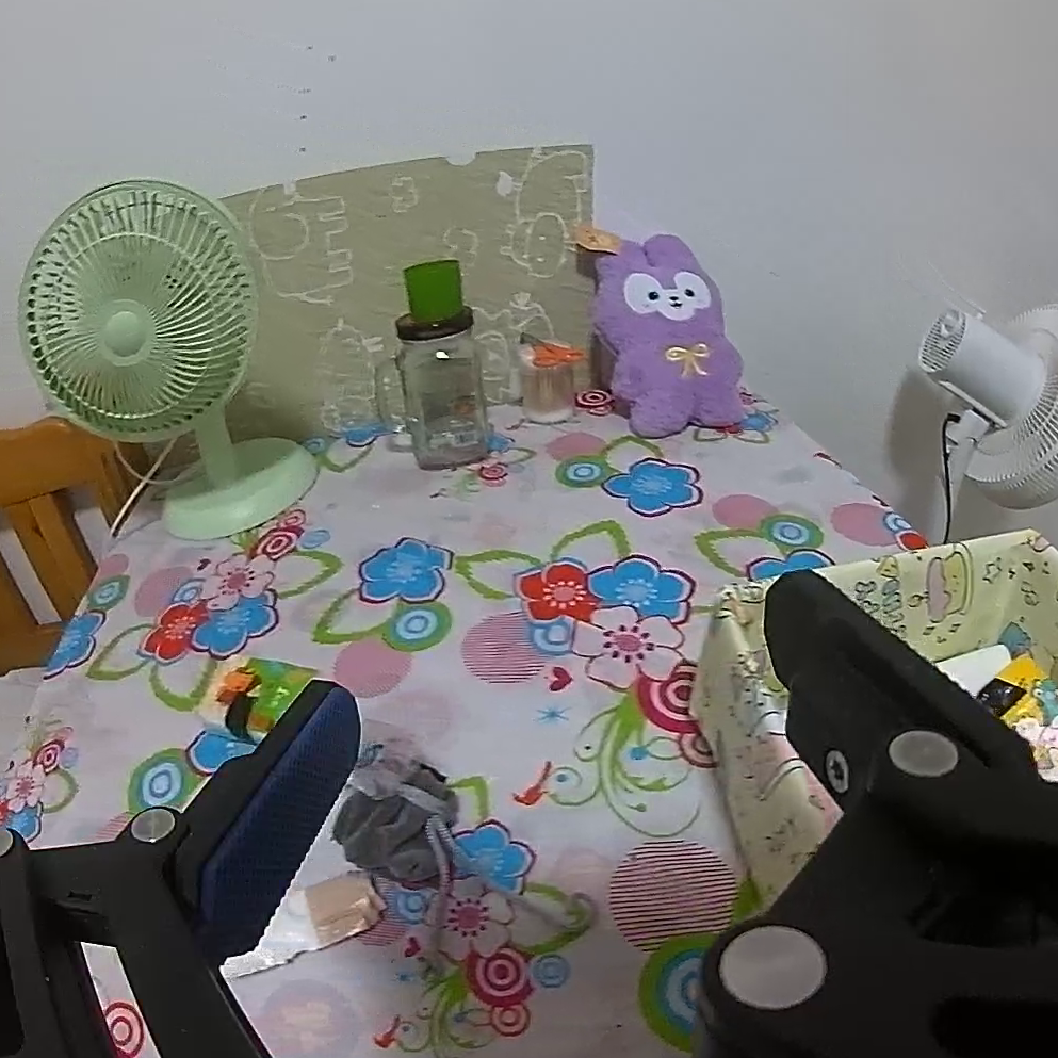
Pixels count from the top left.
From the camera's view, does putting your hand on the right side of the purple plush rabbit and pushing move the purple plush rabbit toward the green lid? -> yes
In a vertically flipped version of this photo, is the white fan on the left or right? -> right
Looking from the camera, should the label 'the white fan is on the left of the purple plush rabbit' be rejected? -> yes
